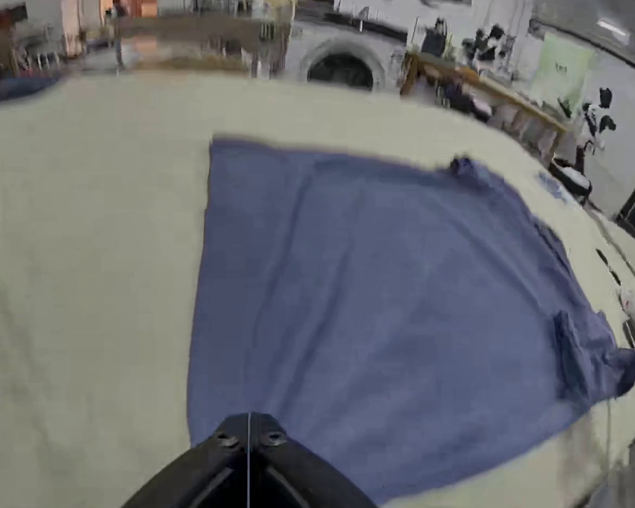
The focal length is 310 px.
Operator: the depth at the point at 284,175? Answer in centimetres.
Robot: The point at 284,175 sits about 38.3 cm away.
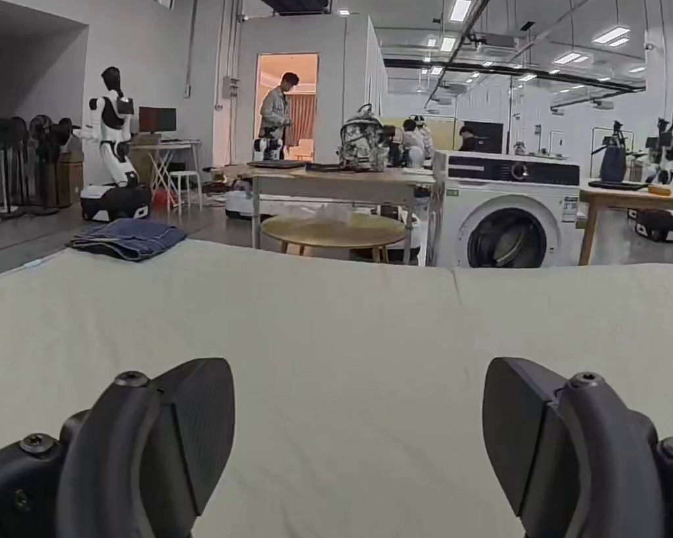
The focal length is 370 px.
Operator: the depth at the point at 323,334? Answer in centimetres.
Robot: The point at 323,334 sits about 62.5 cm away.
